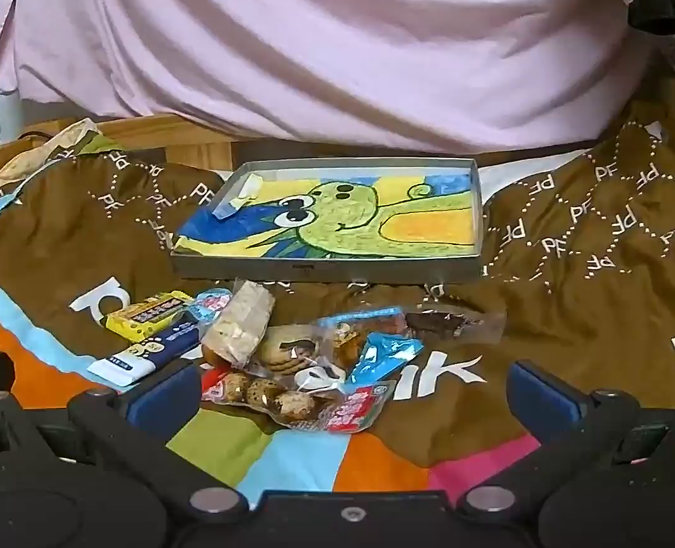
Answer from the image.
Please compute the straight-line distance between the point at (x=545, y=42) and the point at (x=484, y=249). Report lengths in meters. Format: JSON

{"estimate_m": 0.383}

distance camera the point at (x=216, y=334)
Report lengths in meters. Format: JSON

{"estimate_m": 0.335}

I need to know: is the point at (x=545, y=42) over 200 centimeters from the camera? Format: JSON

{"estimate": false}

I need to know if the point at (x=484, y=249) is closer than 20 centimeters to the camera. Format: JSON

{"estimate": false}

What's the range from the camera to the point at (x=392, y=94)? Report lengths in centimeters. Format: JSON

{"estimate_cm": 64.1}

